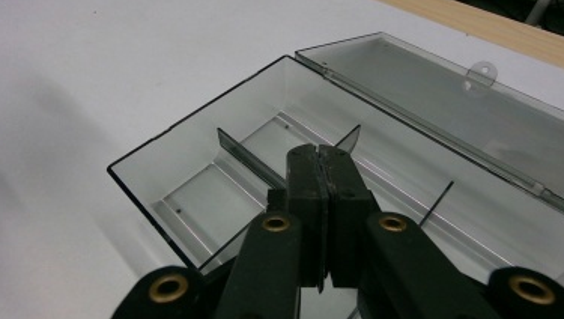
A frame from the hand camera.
Between point x=112, y=247 and point x=331, y=179, which is nearer the lens?
a: point x=112, y=247
b: point x=331, y=179
b
I'd like to know the distance between point x=112, y=247 and point x=331, y=179.
a: 146 millimeters
b: 213 millimeters
c: 100 millimeters
a
Is point x=286, y=107 more remote from the camera than point x=95, y=285?
a: Yes
b: No
a
How far is point x=95, y=285 located from point x=182, y=256?
a: 190 millimeters
b: 90 millimeters
c: 43 millimeters
d: 402 millimeters
b
How do point x=182, y=256 and point x=205, y=209 compare, which is closer to the camera?
a: point x=182, y=256
b: point x=205, y=209
a
Measure the straight-line distance from point x=205, y=209 to point x=286, y=107.
a: 94 millimeters
b: 32 millimeters
c: 163 millimeters
d: 55 millimeters
a
